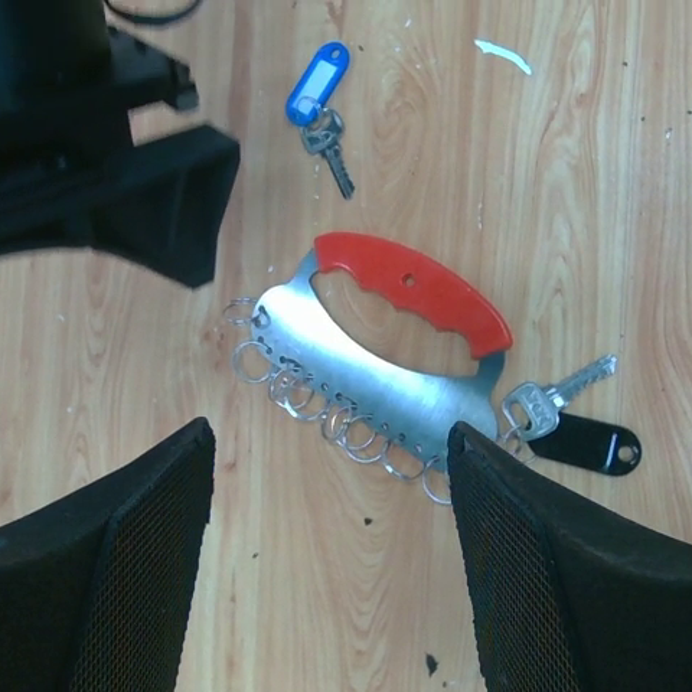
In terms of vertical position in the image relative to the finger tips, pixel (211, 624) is further down.
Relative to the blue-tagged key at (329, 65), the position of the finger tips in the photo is lower.
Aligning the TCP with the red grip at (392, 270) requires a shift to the right.
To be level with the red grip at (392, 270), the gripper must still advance 15.5 centimeters.
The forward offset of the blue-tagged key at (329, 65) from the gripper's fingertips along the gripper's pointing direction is 25.5 centimeters.
